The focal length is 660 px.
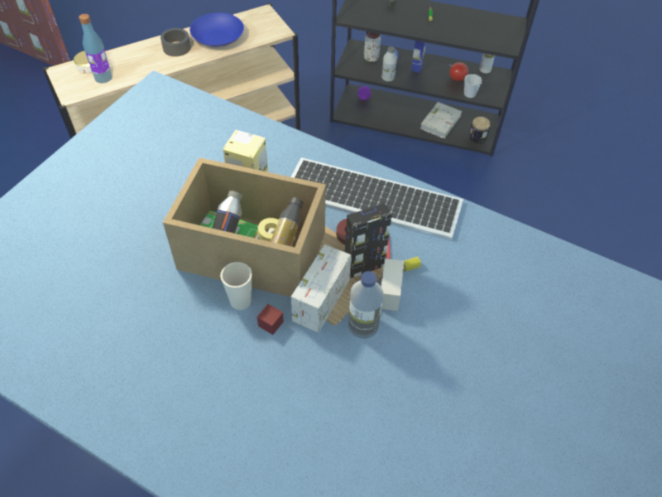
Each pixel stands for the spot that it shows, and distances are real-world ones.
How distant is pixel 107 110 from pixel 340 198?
2.397 ft

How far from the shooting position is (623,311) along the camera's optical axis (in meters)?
1.466

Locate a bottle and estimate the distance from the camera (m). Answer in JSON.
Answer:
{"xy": [365, 306], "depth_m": 1.313}

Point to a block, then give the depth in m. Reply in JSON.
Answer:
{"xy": [391, 283], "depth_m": 1.422}

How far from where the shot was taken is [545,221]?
282.9cm

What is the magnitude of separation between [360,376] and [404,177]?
581 mm

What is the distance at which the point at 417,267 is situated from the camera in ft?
4.981

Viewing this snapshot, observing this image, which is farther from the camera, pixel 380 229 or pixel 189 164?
pixel 189 164

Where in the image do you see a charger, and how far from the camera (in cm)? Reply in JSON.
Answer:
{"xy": [411, 264], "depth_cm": 150.8}

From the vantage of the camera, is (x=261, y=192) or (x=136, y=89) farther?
(x=136, y=89)

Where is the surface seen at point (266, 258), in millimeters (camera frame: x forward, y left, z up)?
(1377, 135, -22)

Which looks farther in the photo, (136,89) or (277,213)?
(136,89)

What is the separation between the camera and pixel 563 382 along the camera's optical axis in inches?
53.50

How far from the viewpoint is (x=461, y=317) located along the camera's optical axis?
4.755ft

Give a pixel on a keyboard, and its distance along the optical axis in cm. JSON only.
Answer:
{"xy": [376, 190], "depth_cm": 165.1}

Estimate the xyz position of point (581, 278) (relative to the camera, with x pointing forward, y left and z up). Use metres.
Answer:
(1.519, -0.580, -0.070)

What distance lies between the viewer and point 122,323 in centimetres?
142.6

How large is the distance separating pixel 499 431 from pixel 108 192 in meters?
1.086

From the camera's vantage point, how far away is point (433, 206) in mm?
1626

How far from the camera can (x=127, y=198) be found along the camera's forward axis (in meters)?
1.644

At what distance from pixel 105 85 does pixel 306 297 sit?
49.49 inches
